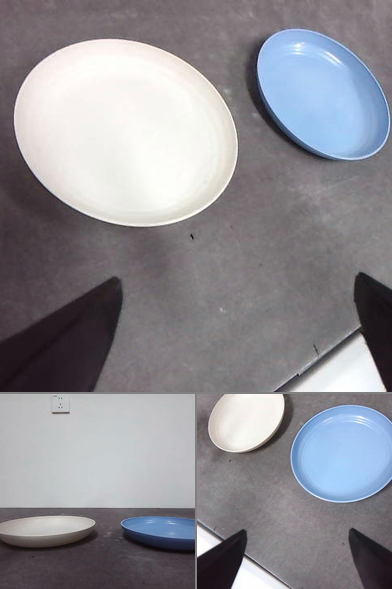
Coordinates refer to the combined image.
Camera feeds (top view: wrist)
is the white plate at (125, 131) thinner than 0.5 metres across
Yes
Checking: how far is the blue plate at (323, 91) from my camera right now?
Roughly 50.7 centimetres from the viewpoint.
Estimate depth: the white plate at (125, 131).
It's 36.5 centimetres away.
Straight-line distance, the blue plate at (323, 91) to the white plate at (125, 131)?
Roughly 27.9 centimetres in a straight line.
